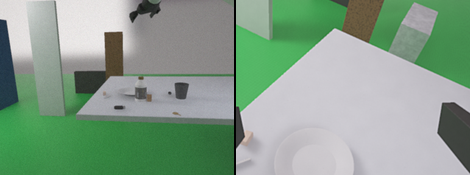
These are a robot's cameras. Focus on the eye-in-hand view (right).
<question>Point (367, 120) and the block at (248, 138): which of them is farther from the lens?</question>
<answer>Point (367, 120).</answer>
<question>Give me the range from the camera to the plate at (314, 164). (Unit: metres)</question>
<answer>Around 0.531 m.</answer>
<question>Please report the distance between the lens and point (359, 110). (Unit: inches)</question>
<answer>Around 27.7 in.</answer>
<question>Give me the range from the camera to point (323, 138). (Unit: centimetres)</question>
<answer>Around 58.2 cm.</answer>
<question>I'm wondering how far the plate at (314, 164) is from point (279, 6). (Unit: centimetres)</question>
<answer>Around 211.2 cm.</answer>
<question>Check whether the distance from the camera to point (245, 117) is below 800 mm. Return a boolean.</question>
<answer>True</answer>
